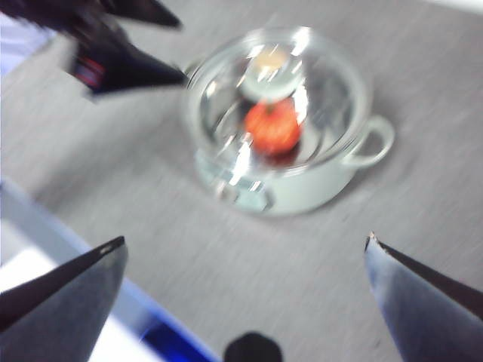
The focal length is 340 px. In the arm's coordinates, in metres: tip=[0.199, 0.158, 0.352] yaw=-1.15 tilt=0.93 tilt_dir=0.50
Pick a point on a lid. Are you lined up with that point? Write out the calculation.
Lid: at (279, 99)
Going straight down, the gripper lands at: (272, 344)
Error right in the picture ~ 0.023 m
Error up in the picture ~ 0.259 m
Picture right, in the arm's axes = (cos(yaw), sin(yaw)) = (cos(-1.15), sin(-1.15)) = (0.408, -0.913)
Picture up, in the arm's axes = (-sin(yaw), cos(yaw)) = (0.913, 0.408)
Move = error right * picture right + error up * picture up = 0.023 * (0.408, -0.913) + 0.259 * (0.913, 0.408) = (0.246, 0.085) m
Target = tip + move = (0.199, 0.158) + (0.246, 0.085) = (0.445, 0.243) m
Length of the move = sqrt(0.246**2 + 0.085**2) = 0.260 m
Lined up (within 0.02 m)? 0.260 >= 0.02, so no
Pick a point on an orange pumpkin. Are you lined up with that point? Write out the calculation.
Orange pumpkin: at (272, 124)
Going straight down, the gripper lands at: (272, 344)
Error right in the picture ~ 0.013 m
Error up in the picture ~ 0.259 m
Picture right, in the arm's axes = (cos(yaw), sin(yaw)) = (cos(-1.15), sin(-1.15)) = (0.408, -0.913)
Picture up, in the arm's axes = (-sin(yaw), cos(yaw)) = (0.913, 0.408)
Move = error right * picture right + error up * picture up = 0.013 * (0.408, -0.913) + 0.259 * (0.913, 0.408) = (0.242, 0.094) m
Target = tip + move = (0.199, 0.158) + (0.242, 0.094) = (0.441, 0.252) m
Length of the move = sqrt(0.242**2 + 0.094**2) = 0.260 m
Lined up (within 0.02 m)? 0.260 >= 0.02, so no
